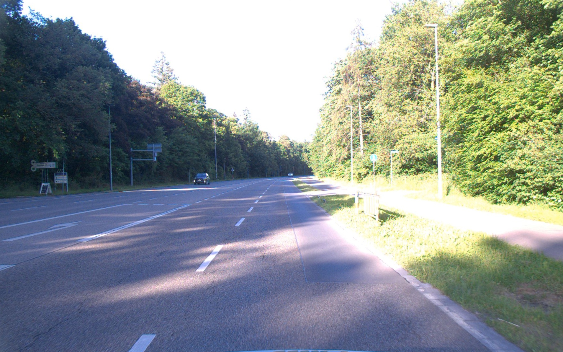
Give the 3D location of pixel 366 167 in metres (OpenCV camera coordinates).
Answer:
(9.06, -0.90, 50.73)

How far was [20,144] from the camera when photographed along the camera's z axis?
42329 mm

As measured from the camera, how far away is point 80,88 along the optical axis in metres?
40.2

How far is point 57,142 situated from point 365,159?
29.8 m

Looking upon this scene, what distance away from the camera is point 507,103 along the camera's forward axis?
58.6ft

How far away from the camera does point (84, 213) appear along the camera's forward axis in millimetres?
19284

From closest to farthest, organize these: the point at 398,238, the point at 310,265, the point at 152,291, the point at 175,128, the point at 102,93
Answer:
the point at 152,291
the point at 310,265
the point at 398,238
the point at 102,93
the point at 175,128

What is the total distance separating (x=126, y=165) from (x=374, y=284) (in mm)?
55864

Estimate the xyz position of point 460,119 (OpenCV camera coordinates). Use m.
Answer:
(8.50, -2.55, 22.50)

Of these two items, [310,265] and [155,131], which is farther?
[155,131]

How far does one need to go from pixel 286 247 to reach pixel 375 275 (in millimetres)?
3073

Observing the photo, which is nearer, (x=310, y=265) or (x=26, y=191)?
(x=310, y=265)

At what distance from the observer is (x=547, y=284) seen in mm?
7527

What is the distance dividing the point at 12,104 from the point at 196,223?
109 ft

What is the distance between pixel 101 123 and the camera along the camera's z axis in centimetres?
4168

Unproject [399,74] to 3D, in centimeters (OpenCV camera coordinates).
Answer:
(1150, -945, 4645)

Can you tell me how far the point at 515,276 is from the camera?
26.1ft

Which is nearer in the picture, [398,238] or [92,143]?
[398,238]

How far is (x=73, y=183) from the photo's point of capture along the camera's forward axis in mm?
45577

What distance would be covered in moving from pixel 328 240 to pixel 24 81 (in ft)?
126

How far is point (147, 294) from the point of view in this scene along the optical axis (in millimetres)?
6189

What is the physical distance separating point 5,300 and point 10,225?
10.2m

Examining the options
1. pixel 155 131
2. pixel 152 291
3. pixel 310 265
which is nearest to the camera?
pixel 152 291
